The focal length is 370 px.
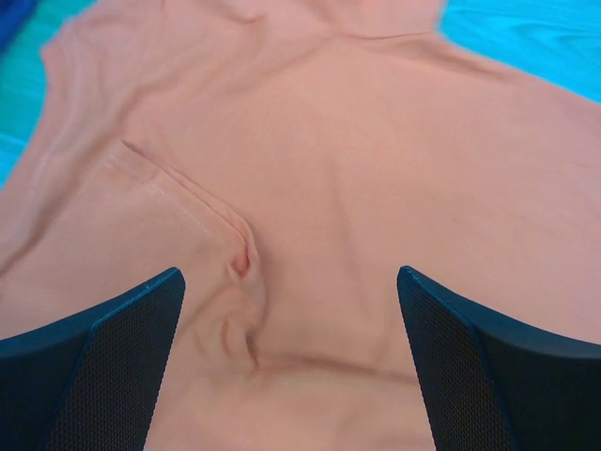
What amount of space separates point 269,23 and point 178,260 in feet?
0.642

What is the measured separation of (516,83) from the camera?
28.5 cm

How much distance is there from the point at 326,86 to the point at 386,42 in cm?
6.0

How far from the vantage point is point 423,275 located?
0.428 feet

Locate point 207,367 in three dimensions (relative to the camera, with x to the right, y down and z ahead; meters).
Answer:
(-0.067, 0.097, 0.254)

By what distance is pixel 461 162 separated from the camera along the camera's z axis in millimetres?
276

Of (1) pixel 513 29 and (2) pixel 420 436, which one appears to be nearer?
(2) pixel 420 436

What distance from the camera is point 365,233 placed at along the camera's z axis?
26.8 centimetres

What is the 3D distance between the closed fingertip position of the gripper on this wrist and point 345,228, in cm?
12.6

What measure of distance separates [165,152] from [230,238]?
81 millimetres

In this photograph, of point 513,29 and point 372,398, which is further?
point 513,29

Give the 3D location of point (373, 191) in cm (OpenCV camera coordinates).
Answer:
(5.2, -2.7, 27.2)

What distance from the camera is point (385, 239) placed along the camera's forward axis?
268mm

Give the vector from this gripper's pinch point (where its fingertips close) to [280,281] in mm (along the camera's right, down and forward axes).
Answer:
(-10, 19, 114)

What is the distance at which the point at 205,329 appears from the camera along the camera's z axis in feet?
0.845

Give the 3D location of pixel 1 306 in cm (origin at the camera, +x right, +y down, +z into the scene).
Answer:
(-21.2, 5.6, 25.6)

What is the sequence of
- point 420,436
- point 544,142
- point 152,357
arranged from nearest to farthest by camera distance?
point 152,357
point 420,436
point 544,142

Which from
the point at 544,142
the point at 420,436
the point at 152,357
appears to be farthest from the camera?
the point at 544,142

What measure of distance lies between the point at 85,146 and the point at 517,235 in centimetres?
32.7

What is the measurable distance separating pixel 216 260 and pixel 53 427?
0.192 m

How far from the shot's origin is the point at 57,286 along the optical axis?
25.9 cm

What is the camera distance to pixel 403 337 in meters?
0.260

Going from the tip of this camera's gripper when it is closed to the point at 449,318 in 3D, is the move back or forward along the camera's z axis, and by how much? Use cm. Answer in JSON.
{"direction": "back", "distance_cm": 5.3}

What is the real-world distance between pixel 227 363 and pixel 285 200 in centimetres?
12.1

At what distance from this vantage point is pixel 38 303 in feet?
0.844

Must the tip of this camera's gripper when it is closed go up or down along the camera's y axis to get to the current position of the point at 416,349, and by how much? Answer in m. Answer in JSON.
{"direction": "down", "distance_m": 0.022}
